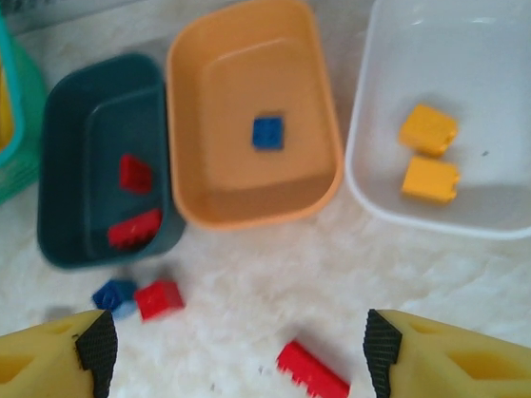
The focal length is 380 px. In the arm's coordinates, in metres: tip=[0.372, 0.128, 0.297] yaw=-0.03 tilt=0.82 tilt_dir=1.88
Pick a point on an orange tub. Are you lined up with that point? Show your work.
Orange tub: at (239, 69)
Spot straight below the gripper: (340, 311)
Gap right in the image: about -0.094 m
Gap up in the image: about 0.276 m
Image right, in the arm's axes = (cos(yaw), sin(yaw)) = (cos(-0.03), sin(-0.03)) = (1.000, -0.030)
Image up, in the arm's axes = (-sin(yaw), cos(yaw)) = (0.030, 1.000)
Move = gap right * image right + gap up * image up = -0.094 * (1.000, -0.030) + 0.276 * (0.030, 1.000) = (-0.086, 0.279) m
Goal = tip + move = (0.372, 0.128) + (-0.086, 0.279) = (0.286, 0.407) m
Length of the move = sqrt((-0.086)^2 + 0.279^2) = 0.292 m
Lined up (within 0.02 m)? 0.292 >= 0.02, so no
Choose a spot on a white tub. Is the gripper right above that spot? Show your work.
White tub: at (448, 41)
Spot straight below the gripper: (340, 311)
Gap right in the image: about 0.131 m
Gap up in the image: about 0.264 m
Image right, in the arm's axes = (cos(yaw), sin(yaw)) = (cos(-0.03), sin(-0.03)) = (1.000, -0.030)
Image up, in the arm's axes = (-sin(yaw), cos(yaw)) = (0.030, 1.000)
Move = gap right * image right + gap up * image up = 0.131 * (1.000, -0.030) + 0.264 * (0.030, 1.000) = (0.139, 0.260) m
Goal = tip + move = (0.372, 0.128) + (0.139, 0.260) = (0.511, 0.388) m
Length of the move = sqrt(0.139^2 + 0.260^2) = 0.295 m
Lined up (within 0.02 m)? 0.295 >= 0.02, so no
